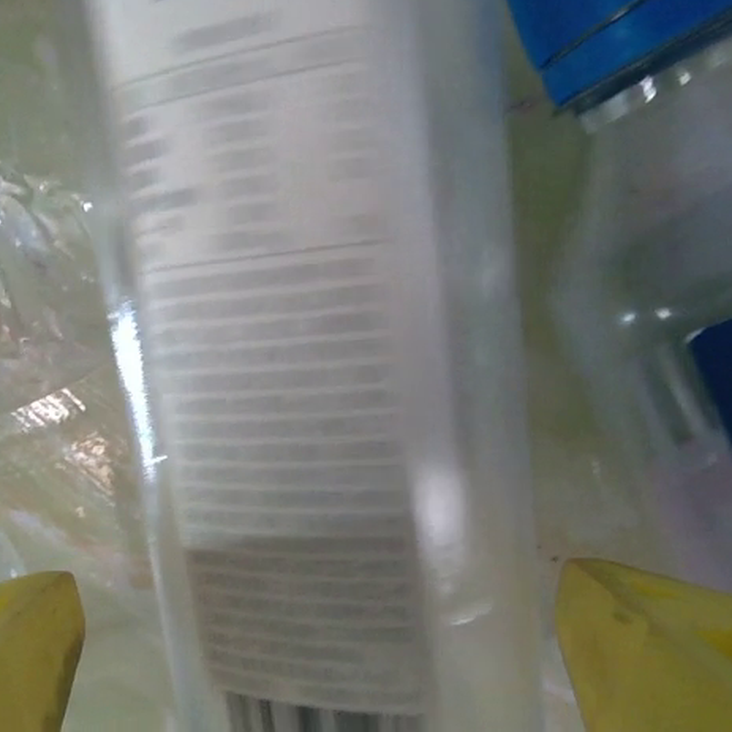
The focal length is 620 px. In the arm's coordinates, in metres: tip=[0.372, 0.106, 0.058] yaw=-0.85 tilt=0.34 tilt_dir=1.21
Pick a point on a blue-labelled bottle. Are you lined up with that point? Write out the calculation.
Blue-labelled bottle: at (679, 293)
Where the gripper would land: (317, 594)
Gap right in the picture ~ 0.065 m
Gap up in the picture ~ 0.042 m
Picture right, in the arm's axes = (cos(yaw), sin(yaw)) = (cos(-0.85), sin(-0.85)) = (0.660, -0.751)
Picture up, in the arm's axes = (-sin(yaw), cos(yaw)) = (0.751, 0.660)
Move = gap right * picture right + gap up * picture up = 0.065 * (0.660, -0.751) + 0.042 * (0.751, 0.660) = (0.074, -0.021) m
Goal = tip + move = (0.372, 0.106) + (0.074, -0.021) = (0.446, 0.085) m
Distance to move = sqrt(0.074**2 + (-0.021)**2) = 0.077 m
Lined up (within 0.02 m)? 0.077 >= 0.02, so no
